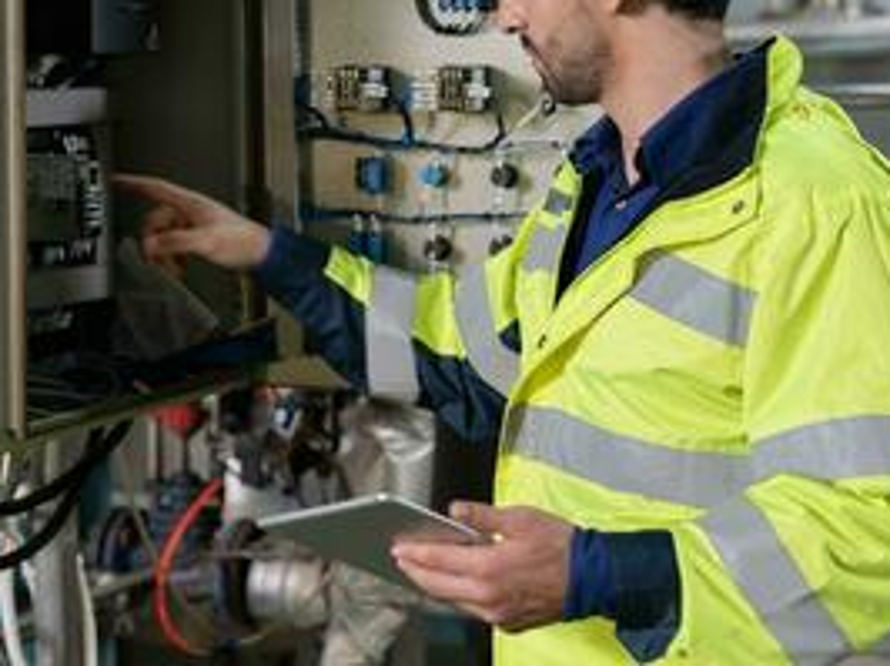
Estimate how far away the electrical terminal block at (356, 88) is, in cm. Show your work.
Edges: (329, 88), (391, 88)
Physical size ≈ 7.2 cm
Size in the image = 391 - 329 = 62 px
Focal length ≈ 2100 px
Distance from the camera = focal length × physical size / size in the image = 2100 × 7.2 / 62 = 243.9 cm
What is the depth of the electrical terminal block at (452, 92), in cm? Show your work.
Edges: (409, 87), (494, 87)
Physical size ≈ 9.6 cm
Size in the image = 494 - 409 = 85 px
Distance from the camera = focal length × physical size / size in the image = 2100 × 9.6 / 85 = 237.2 cm
